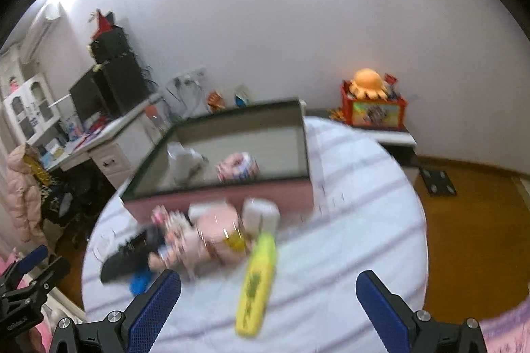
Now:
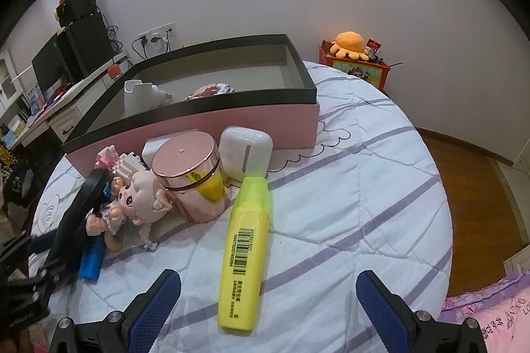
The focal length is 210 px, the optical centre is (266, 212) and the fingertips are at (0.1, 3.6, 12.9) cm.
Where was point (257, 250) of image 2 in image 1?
[263, 285]
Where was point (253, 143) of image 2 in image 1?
[265, 213]
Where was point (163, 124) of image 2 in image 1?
[201, 192]
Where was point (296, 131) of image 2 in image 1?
[297, 202]
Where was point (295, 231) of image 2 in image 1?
[291, 274]
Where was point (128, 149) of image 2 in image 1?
[175, 207]
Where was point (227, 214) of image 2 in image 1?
[247, 261]
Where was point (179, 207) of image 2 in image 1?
[215, 255]
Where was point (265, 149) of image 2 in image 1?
[273, 217]
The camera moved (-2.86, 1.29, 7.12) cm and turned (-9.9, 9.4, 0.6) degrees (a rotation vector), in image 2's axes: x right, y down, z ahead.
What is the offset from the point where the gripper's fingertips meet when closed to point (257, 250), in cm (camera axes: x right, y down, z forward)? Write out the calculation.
In image 1: (263, 285)
Lens distortion: small
Without the rotation = (263, 285) rotated by (9.9, -9.4, -0.6) degrees = (230, 247)
Shift in x = 230 - 257 = -27 px
Pixels from centre = 230 - 266 = -36 px
Depth = (focal length * move right - pixels from centre * move ahead) / shift = (210 * (-2.86) - (-36) * 7.12) / (-27) = (-600.6 - (-256.32)) / (-27) = -344.28 / (-27) = 12.8 cm
Right of the camera = (x - centre x) * depth / focal length = (257 - 266) * 12.8 / 210 = -0.5 cm
Down from the camera = (y - centre y) * depth / focal length = (250 - 212) * 12.8 / 210 = 2.3 cm
From the fingertips = (right, down, depth) - fingertips = (-0.5, 2.3, 12.8) - (0.1, 3.6, 12.9) = (-0.6, -1.3, -0.1) cm
Between the fingers? maybe
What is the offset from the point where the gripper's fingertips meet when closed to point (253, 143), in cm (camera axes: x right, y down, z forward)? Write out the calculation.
In image 1: (265, 213)
Lens distortion: too large to triangulate
Depth ~ 14.6 cm
Right of the camera ~ -0.9 cm
Down from the camera ~ -5.0 cm
From the fingertips = (right, down, depth) - fingertips = (-0.9, -5.0, 14.6) - (0.1, 3.6, 12.9) = (-1.0, -8.6, 1.7) cm
Between the fingers? no
